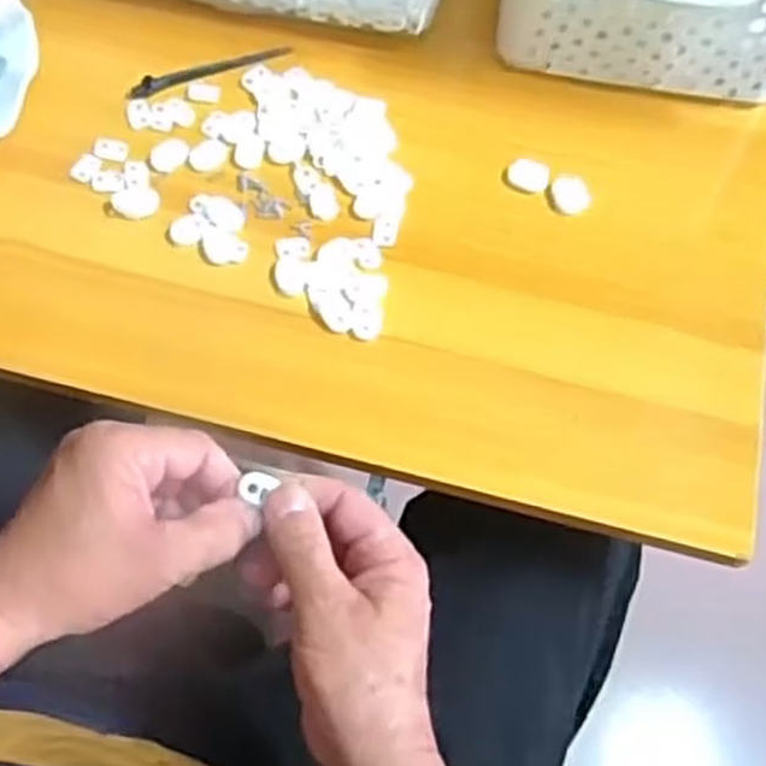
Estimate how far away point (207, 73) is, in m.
0.573
